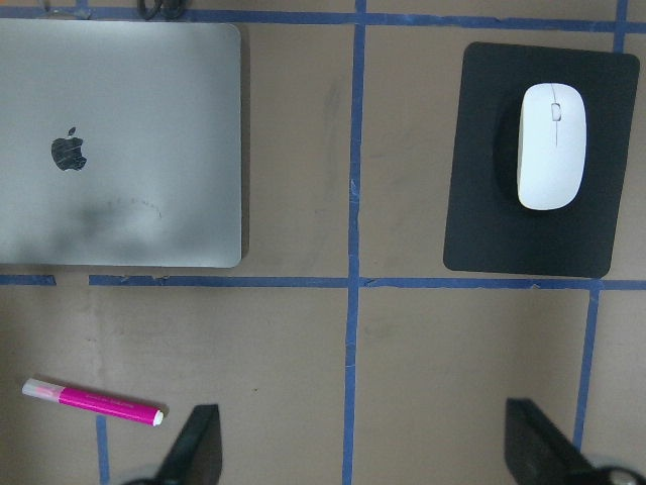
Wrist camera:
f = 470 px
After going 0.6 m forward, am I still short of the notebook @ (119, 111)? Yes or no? no
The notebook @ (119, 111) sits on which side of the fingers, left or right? Left, as far as I can tell.
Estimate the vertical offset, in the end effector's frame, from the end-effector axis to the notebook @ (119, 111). Shift 0.150 m up.
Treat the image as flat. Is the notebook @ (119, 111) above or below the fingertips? The notebook @ (119, 111) appears above the fingertips in the image.
